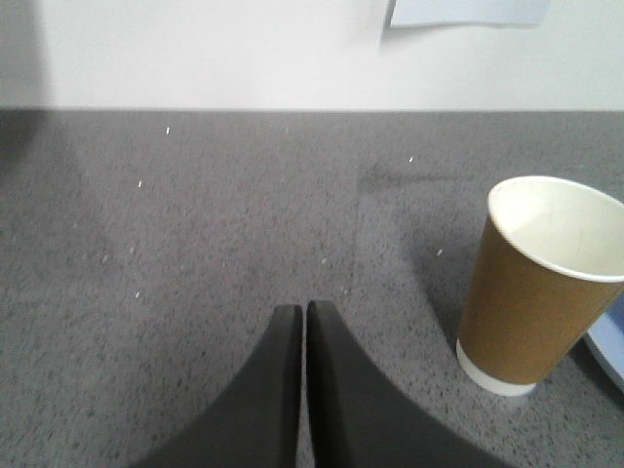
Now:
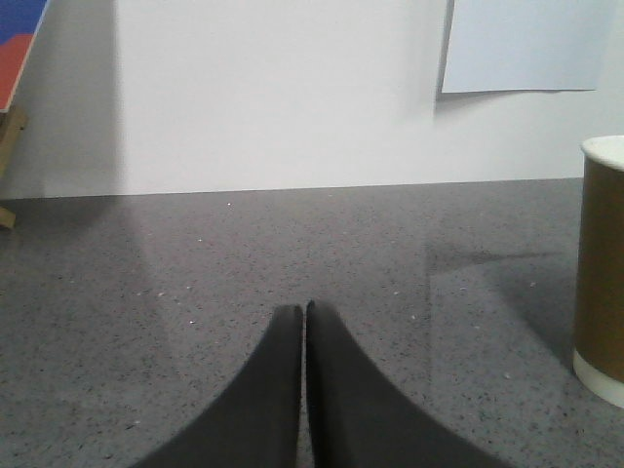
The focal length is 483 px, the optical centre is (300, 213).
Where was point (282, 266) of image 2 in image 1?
[222, 224]
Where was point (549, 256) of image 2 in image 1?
[460, 218]
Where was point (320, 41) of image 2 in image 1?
out of view
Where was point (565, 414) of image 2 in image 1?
[441, 394]
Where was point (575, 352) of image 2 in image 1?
[458, 339]
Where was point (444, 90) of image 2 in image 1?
[393, 20]
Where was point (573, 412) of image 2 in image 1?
[447, 392]
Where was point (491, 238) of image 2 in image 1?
[415, 192]
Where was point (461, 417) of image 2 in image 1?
hidden
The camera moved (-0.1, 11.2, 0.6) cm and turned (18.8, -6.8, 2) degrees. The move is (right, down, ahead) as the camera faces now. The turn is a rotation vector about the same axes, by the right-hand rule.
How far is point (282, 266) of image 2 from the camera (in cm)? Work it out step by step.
In image 1: (222, 224)
Lens distortion: small
With the camera's turn undone = (222, 224) rotated by (-18.8, 6.8, -2) degrees = (281, 391)
Parallax in y = 391 - 266 = 125 px
Pixels from centre = 391 - 213 = 178 px
Depth = (focal length * move down - pixels from centre * move ahead) / parallax = (483 * 11.2 - 178 * 0.6) / 125 = (5409.6 - 106.8) / 125 = 5302.8 / 125 = 42.4 cm
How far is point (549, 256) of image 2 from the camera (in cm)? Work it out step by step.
In image 1: (460, 218)
Lens distortion: small
With the camera's turn undone = (460, 218) rotated by (-18.8, 6.8, -2) degrees = (542, 380)
Parallax in y = 380 - 256 = 124 px
Pixels from centre = 380 - 213 = 167 px
Depth = (focal length * move down - pixels from centre * move ahead) / parallax = (483 * 11.2 - 167 * 0.6) / 124 = (5409.6 - 100.2) / 124 = 5309.4 / 124 = 42.8 cm
